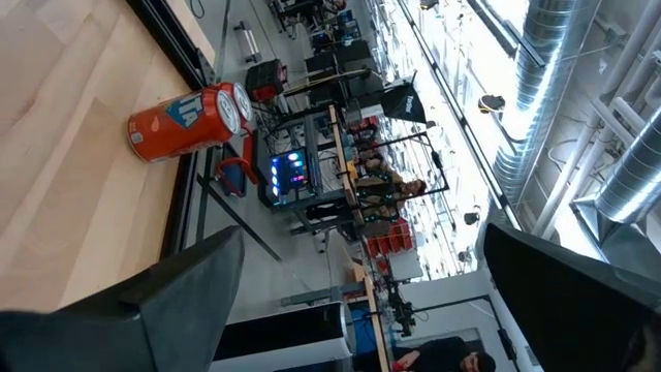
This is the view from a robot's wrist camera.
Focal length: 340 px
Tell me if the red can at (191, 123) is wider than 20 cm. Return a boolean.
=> false
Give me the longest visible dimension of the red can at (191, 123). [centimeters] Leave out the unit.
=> 13.3
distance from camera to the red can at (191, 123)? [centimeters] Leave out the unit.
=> 38.9
